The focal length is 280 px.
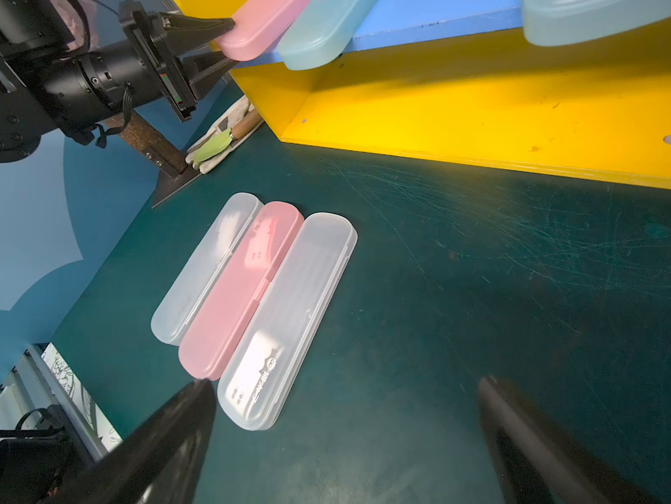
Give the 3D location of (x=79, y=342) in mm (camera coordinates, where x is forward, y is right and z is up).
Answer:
(492, -432, -142)

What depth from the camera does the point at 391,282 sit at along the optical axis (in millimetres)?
283

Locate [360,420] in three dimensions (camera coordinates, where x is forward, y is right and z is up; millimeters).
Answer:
(241, 21, -129)

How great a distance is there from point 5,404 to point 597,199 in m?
0.874

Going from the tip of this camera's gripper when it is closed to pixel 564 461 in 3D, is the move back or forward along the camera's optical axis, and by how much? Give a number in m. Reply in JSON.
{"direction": "back", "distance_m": 0.035}

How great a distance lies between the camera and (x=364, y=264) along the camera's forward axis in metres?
0.307

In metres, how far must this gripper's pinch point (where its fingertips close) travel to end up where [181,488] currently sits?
0.056

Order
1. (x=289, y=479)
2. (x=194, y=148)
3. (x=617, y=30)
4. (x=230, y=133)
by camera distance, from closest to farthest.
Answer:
(x=617, y=30) → (x=289, y=479) → (x=230, y=133) → (x=194, y=148)

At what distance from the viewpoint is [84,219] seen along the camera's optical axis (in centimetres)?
56.9

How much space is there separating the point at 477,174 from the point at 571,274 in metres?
0.124

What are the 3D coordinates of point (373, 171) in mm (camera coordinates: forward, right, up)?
(364, 51, 98)

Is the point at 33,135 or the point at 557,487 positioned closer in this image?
the point at 557,487

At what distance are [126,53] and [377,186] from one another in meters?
0.296

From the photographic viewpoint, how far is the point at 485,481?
7.57 inches

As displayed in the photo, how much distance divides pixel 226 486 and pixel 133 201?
0.581 meters

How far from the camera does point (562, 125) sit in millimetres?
268

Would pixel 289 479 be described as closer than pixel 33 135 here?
Yes

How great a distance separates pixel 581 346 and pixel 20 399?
2.531 ft

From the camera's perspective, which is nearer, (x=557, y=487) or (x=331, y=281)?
(x=557, y=487)

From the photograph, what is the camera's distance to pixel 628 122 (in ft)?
0.790

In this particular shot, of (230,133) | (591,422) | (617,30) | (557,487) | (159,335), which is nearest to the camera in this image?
(557,487)

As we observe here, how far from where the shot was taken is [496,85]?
0.326 meters

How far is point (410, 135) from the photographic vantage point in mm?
353

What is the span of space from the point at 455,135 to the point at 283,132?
28.9 centimetres

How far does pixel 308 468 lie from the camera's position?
9.53 inches

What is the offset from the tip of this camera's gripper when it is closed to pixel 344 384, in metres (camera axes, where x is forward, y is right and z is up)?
(0.162, 0.002, -0.064)

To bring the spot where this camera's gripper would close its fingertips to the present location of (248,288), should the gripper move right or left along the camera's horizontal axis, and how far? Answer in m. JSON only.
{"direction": "left", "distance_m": 0.113}
